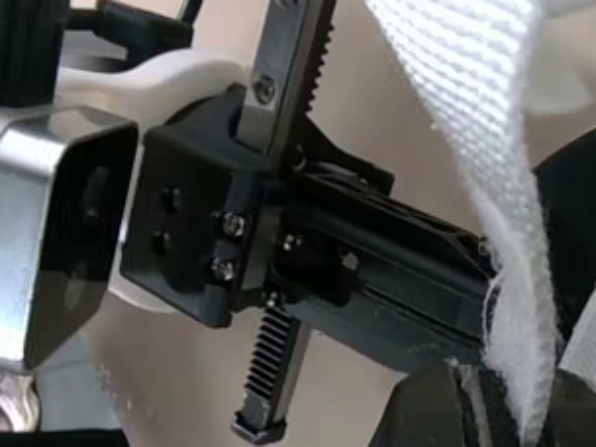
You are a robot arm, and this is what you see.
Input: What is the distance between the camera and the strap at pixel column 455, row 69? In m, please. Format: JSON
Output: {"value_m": 0.067}
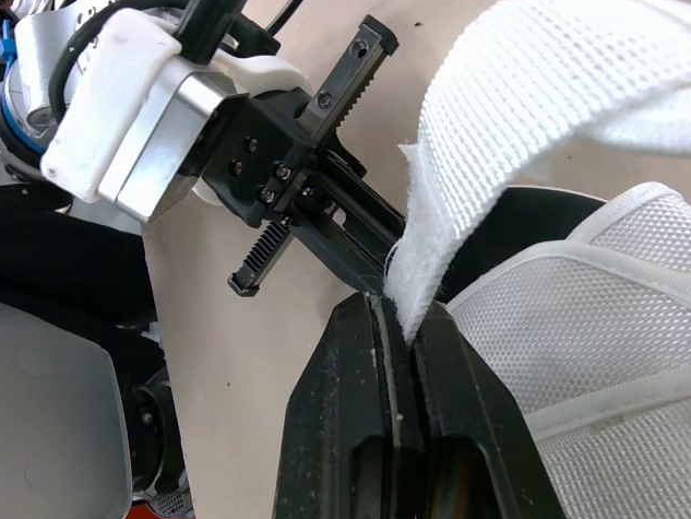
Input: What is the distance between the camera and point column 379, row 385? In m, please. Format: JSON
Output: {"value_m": 0.062}
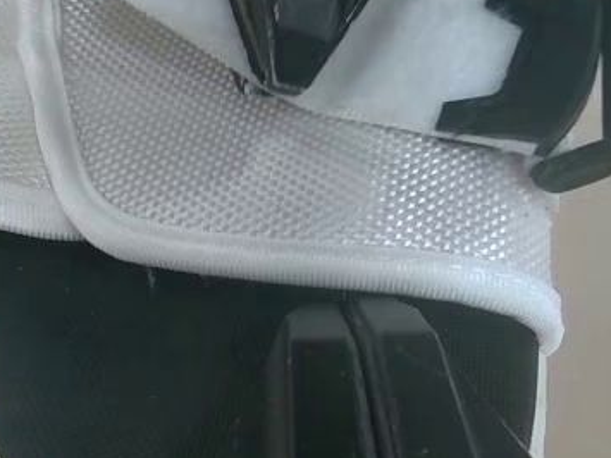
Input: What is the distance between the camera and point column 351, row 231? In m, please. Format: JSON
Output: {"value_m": 0.103}
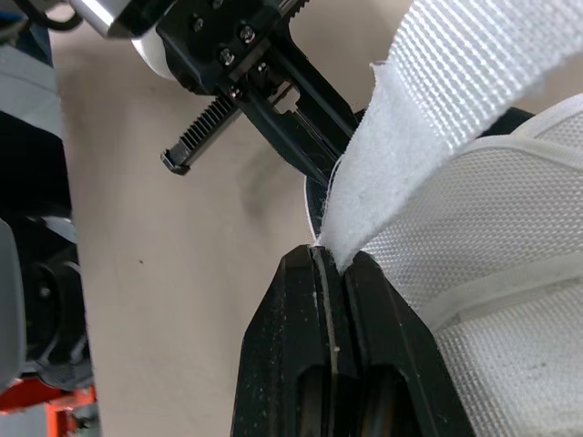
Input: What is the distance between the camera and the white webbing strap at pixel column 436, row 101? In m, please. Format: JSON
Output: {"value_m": 0.059}
